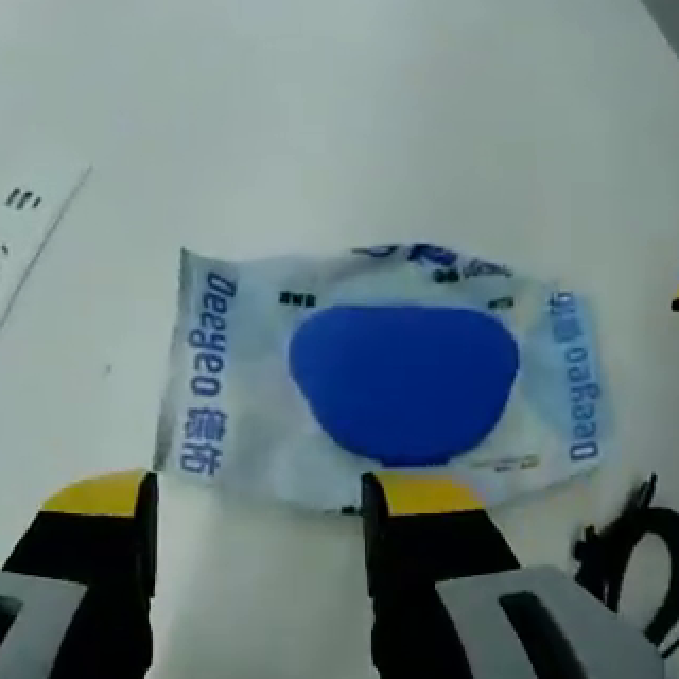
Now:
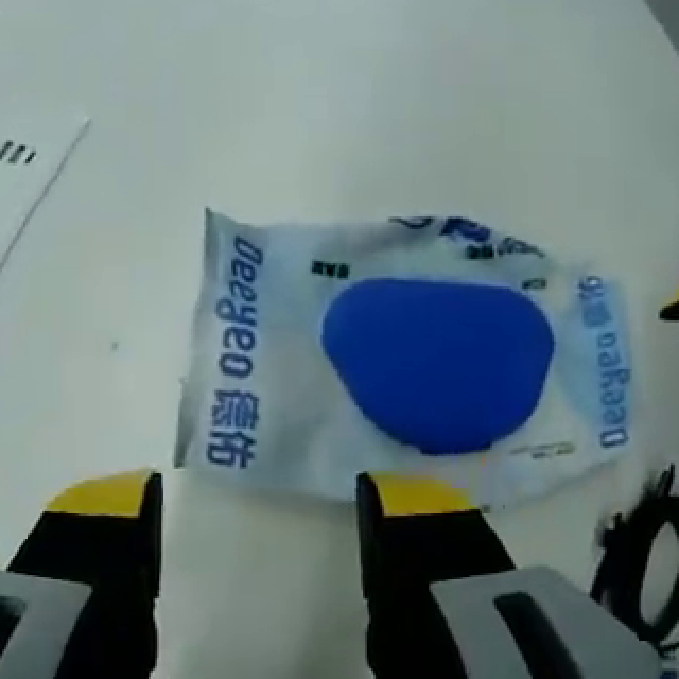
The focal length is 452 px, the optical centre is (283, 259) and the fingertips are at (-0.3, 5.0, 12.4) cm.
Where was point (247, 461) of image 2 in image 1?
[214, 469]
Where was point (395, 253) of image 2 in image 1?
[361, 281]
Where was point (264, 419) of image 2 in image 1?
[230, 433]
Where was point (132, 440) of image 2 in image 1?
[123, 450]
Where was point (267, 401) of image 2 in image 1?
[233, 417]
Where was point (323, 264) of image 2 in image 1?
[290, 294]
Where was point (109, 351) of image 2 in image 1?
[103, 373]
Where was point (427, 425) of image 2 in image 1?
[389, 440]
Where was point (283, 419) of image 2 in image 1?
[248, 433]
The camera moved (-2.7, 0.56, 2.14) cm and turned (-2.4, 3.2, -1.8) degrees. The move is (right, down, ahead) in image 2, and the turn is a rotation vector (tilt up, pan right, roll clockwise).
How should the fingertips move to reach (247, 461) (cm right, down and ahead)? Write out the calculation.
Same point in image 1: (214, 469)
Lens distortion: significant, but it mostly cancels in the depth
Corrected for the turn = (214, 469) rotated by (2.4, -3.2, 1.8) degrees = (183, 446)
Disparity in x = 183 − 247 = -64 px
Pixels from centre = 183 − 283 = -100 px
Depth = (focal length × move right − pixels from centre × move ahead) / disparity = (452 × (-2.7) − (-100) × 2.14) / (-64) = (-1220.4 − (-214)) / (-64) = -1006.4 / (-64) = 15.7 cm
Right of the camera ≈ -1.4 cm
Down from the camera ≈ 7.6 cm
From the fingertips = (right, down, depth) − fingertips = (-1.4, 7.6, 15.7) − (-0.3, 5.0, 12.4) = (-1.1, 2.6, 3.3) cm
Is that point where the fingertips would close? no
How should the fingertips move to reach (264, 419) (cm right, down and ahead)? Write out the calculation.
Same point in image 1: (230, 433)
Lens distortion: small
Corrected for the turn = (230, 433) rotated by (2.4, -3.2, 1.8) degrees = (200, 411)
Disparity in x = 200 − 264 = -64 px
Pixels from centre = 200 − 283 = -83 px
Depth = (focal length × move right − pixels from centre × move ahead) / disparity = (452 × (-2.7) − (-83) × 2.14) / (-64) = (-1220.4 − (-177.62)) / (-64) = -1042.78 / (-64) = 16.3 cm
Right of the camera ≈ -0.7 cm
Down from the camera ≈ 6.0 cm
From the fingertips = (right, down, depth) − fingertips = (-0.7, 6.0, 16.3) − (-0.3, 5.0, 12.4) = (-0.4, 1.0, 3.9) cm
Is that point where the fingertips would close? no
